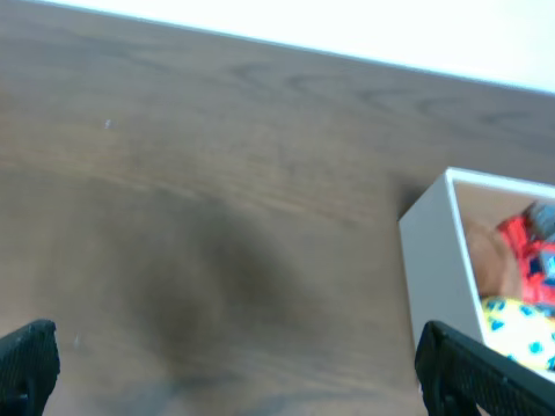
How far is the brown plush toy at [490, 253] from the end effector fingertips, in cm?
33.6cm.

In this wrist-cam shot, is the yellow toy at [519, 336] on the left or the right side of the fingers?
Right.

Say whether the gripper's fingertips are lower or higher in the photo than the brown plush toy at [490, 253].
Lower.

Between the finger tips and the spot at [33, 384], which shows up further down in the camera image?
The spot at [33, 384].

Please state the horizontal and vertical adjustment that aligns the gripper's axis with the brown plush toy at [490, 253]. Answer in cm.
23.3cm right / 11.2cm down.

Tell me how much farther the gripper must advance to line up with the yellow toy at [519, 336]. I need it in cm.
14.7cm.

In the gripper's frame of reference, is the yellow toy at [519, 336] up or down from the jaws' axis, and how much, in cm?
14.5cm down.

